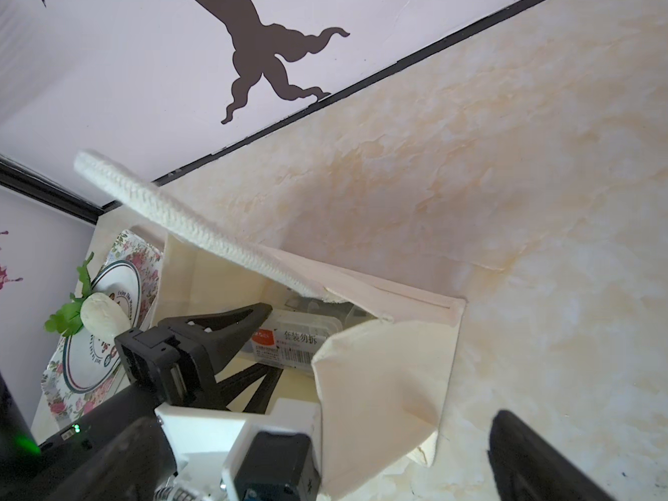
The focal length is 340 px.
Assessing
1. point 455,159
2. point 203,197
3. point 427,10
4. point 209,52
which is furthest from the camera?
point 203,197

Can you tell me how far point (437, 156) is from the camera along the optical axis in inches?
14.29

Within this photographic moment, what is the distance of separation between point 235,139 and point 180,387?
1.596 feet

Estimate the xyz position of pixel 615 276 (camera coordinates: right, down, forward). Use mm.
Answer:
(206, 17, 254)

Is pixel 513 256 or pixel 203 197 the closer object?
pixel 513 256

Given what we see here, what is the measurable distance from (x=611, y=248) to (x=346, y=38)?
0.378m

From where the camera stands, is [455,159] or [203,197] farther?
[203,197]

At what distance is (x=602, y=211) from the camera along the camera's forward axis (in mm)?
272

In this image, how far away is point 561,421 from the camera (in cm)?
24.1

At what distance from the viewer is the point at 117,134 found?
0.593 metres

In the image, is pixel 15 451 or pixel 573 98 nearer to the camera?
pixel 15 451

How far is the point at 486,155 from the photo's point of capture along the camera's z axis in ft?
1.103

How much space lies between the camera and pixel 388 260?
13.78 inches

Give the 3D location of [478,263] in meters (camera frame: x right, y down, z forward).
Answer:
(0.128, 0.010, 0.306)

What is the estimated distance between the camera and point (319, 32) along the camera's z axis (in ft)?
1.456

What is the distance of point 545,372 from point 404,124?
0.277m

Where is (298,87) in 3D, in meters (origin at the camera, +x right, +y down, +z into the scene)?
(-0.055, -0.232, 0.507)

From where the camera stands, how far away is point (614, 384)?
23.4 cm

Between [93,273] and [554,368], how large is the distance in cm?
76.8

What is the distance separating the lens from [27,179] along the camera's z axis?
0.675 meters

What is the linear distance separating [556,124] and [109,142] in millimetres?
692

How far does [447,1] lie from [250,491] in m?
0.492

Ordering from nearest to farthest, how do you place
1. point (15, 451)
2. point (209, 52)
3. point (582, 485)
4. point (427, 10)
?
point (582, 485), point (15, 451), point (427, 10), point (209, 52)
